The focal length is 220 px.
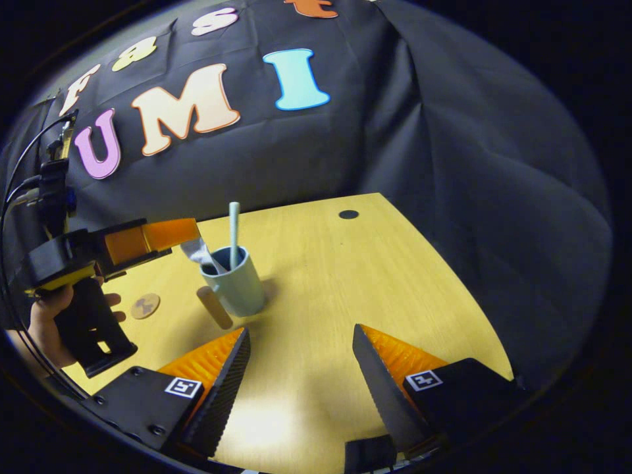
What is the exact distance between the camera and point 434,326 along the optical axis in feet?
0.772

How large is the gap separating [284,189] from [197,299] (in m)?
0.482

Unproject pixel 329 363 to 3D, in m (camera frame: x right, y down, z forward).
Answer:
(0.020, 0.175, 0.216)

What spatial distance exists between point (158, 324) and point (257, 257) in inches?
10.76

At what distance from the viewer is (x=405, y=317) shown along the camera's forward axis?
26.2 cm

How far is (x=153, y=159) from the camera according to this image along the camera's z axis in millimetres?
542

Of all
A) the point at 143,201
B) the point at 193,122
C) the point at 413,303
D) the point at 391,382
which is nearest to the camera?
the point at 391,382

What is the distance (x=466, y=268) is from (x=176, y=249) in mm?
1013

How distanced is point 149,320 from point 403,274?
496 millimetres

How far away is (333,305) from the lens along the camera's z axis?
1.000 feet

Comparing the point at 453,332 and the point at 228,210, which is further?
the point at 228,210

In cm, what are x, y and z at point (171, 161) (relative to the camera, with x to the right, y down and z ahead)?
(-49.6, -30.7, 56.6)

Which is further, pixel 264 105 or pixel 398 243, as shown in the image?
pixel 264 105

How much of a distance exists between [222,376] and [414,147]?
0.838m

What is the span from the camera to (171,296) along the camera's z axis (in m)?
0.352

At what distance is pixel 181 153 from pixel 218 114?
0.649 feet

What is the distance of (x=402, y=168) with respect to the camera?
69.1 centimetres

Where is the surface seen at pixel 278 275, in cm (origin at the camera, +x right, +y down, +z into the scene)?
(-7.0, 8.2, 38.6)

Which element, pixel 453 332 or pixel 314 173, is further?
pixel 314 173

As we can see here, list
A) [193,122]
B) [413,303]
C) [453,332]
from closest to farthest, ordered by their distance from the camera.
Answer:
[453,332], [413,303], [193,122]

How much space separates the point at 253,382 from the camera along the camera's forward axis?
0.634 ft

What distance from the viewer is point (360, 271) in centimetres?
36.8

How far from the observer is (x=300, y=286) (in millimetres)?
352
